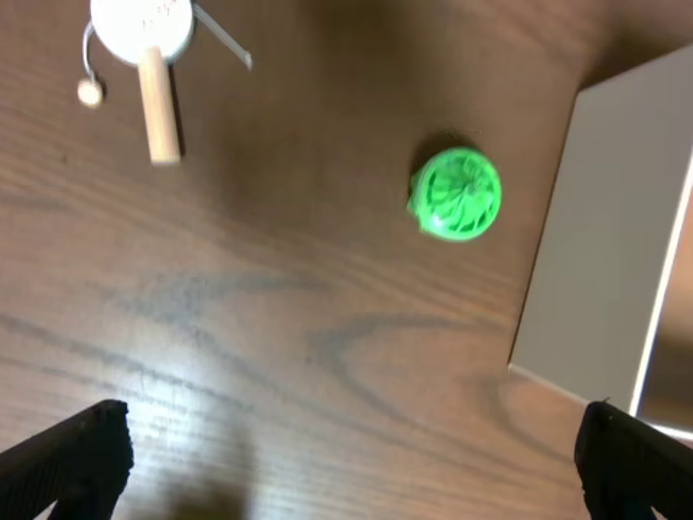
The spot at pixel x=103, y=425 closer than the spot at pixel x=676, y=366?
yes
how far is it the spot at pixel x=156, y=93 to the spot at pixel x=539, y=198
238 millimetres
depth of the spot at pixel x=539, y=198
306 millimetres
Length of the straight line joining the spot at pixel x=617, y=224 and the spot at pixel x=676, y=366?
160 millimetres
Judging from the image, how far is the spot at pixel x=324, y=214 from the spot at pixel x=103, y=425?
200 millimetres
